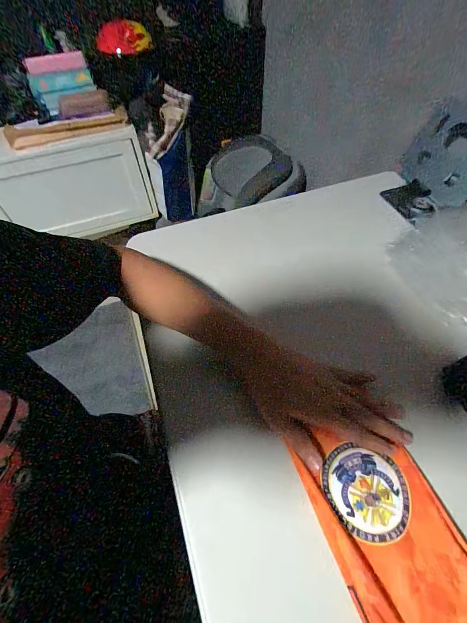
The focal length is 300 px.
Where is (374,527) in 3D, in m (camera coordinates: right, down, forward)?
(0.135, 0.207, 0.285)

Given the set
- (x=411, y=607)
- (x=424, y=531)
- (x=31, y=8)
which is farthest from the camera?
(x=31, y=8)

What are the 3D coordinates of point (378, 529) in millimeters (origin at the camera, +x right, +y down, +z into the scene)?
(138, 207, 284)

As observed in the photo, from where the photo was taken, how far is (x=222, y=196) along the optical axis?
1.283 meters

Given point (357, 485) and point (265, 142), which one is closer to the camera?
point (357, 485)

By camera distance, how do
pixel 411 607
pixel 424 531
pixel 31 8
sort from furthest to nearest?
pixel 31 8, pixel 424 531, pixel 411 607

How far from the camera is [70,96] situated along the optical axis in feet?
3.297

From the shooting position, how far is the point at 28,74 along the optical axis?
3.207ft

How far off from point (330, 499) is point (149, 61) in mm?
1280

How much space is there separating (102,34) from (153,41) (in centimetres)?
17.5

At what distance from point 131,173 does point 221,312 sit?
0.929m

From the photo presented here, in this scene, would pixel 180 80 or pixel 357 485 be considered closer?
pixel 357 485

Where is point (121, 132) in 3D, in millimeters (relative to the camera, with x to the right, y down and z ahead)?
(-373, -595, 994)

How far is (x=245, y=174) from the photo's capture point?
1.159 meters

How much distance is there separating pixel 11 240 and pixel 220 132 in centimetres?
92.8

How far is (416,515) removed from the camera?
0.291 meters

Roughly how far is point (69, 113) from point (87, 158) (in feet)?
0.508

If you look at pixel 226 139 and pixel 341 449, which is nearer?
pixel 341 449

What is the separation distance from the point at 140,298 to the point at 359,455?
0.323 meters

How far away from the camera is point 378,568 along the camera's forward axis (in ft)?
0.881

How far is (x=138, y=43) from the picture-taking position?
3.106ft

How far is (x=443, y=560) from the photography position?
264mm

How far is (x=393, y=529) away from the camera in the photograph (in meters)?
0.282
